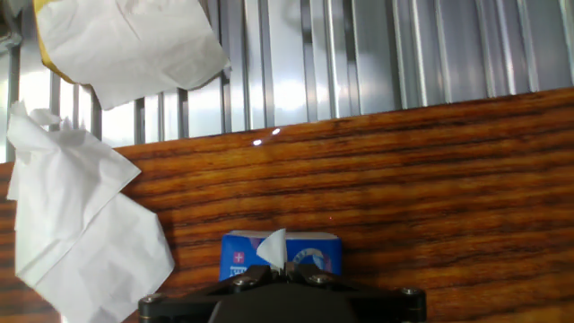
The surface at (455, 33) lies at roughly 14.9in from the camera.
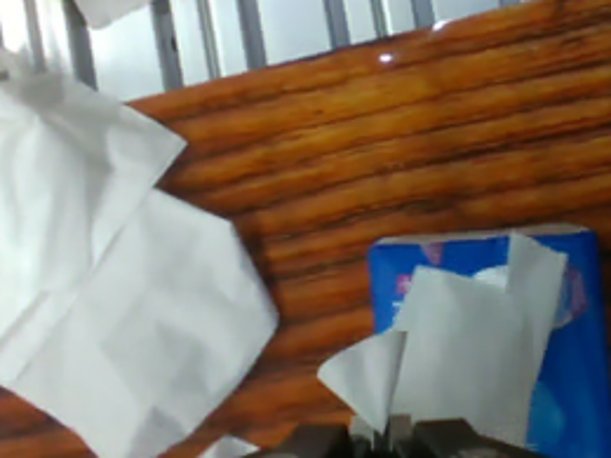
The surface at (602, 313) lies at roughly 16.6in from the camera.
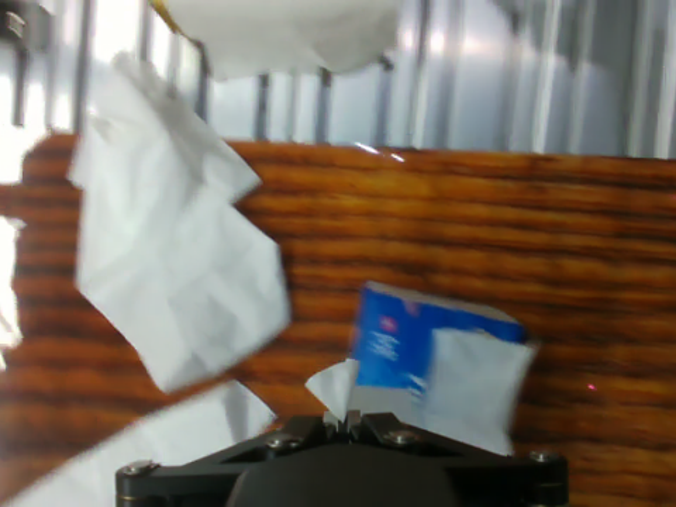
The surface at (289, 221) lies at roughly 16.4in from the camera.
